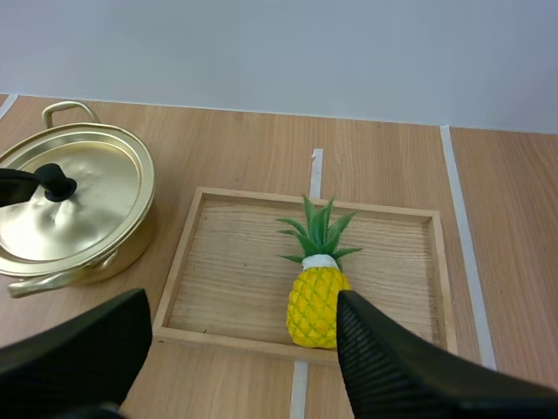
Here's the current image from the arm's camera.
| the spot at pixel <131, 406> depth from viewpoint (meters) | 0.283 |
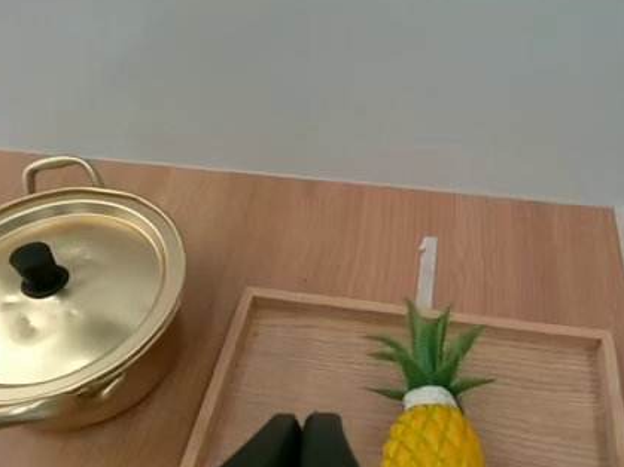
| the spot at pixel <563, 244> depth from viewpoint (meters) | 0.522 |
